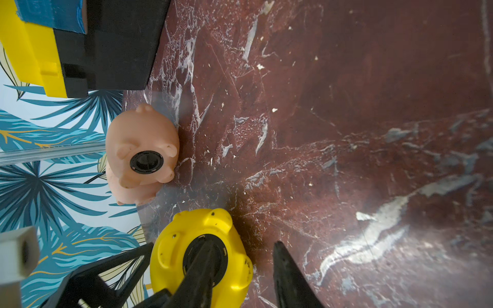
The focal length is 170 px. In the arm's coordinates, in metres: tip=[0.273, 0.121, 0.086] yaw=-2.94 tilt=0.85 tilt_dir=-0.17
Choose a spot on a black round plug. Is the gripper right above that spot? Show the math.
Black round plug: pixel (222, 253)
Going straight down, the gripper lands at: (309, 204)
Gap right in the picture ≈ -0.063 m
Gap up in the picture ≈ -0.058 m
Picture right, in the arm's axes = (cos(yaw), sin(yaw)) = (cos(-2.94), sin(-2.94)) = (-0.980, -0.200)
Picture up, in the arm's axes = (-sin(yaw), cos(yaw)) = (0.200, -0.980)
Move = gap right · picture right + gap up · picture up = -0.063 · (-0.980, -0.200) + (-0.058) · (0.200, -0.980) = (0.050, 0.069) m
Target = tip + move = (0.273, 0.121) + (0.050, 0.069) = (0.323, 0.190) m
Distance to move = √(0.050² + 0.069²) = 0.085 m
Lined up (within 0.02 m)? 0.085 ≥ 0.02, so no
